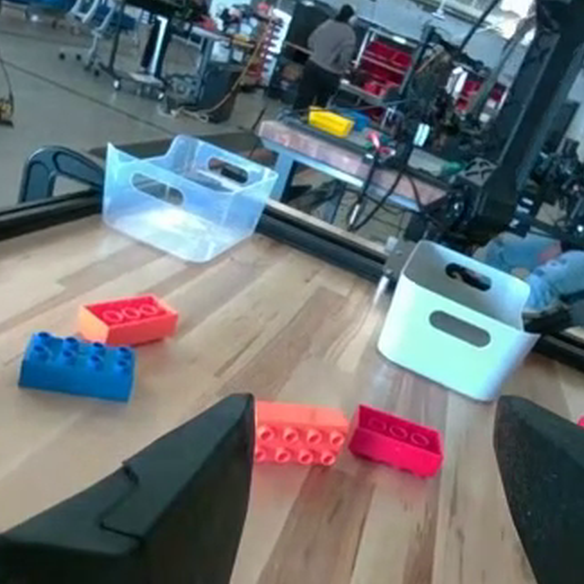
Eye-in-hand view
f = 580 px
Judging from the image, the blue block seen at column 70, row 365 is about 6 centimeters long.
A gripper closing on the blue block seen at column 70, row 365 needs an opening of about 3 centimeters.
As the crow flies, the blue block seen at column 70, row 365 to the orange block seen at column 302, row 432 is 14 centimeters.
